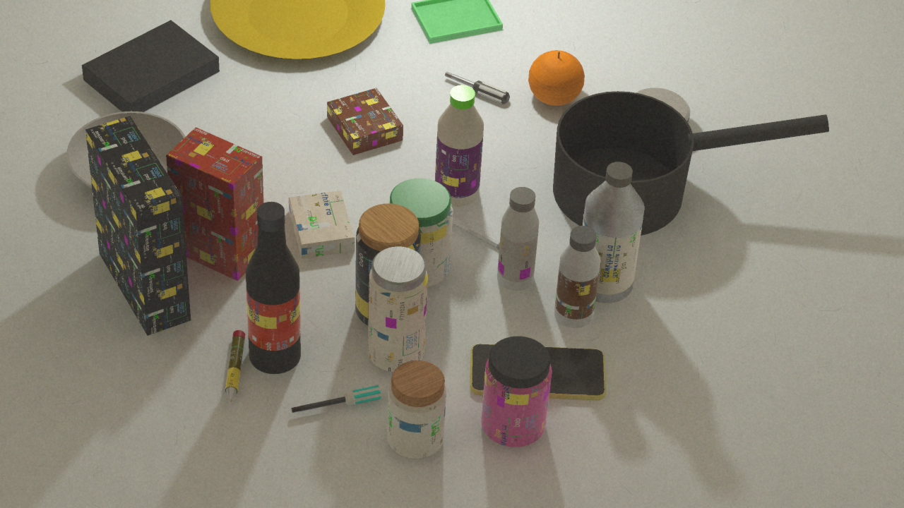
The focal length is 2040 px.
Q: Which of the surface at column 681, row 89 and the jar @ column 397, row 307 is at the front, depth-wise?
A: jar @ column 397, row 307
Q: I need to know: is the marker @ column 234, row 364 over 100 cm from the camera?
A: yes
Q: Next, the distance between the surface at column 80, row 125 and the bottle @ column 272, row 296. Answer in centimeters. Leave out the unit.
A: 52
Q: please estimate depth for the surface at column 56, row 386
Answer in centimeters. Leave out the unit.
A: 232
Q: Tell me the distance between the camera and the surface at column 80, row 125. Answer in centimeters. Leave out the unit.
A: 263
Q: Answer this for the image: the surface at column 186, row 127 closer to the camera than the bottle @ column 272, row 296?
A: no
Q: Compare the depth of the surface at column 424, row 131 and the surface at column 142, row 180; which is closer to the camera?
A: surface at column 142, row 180
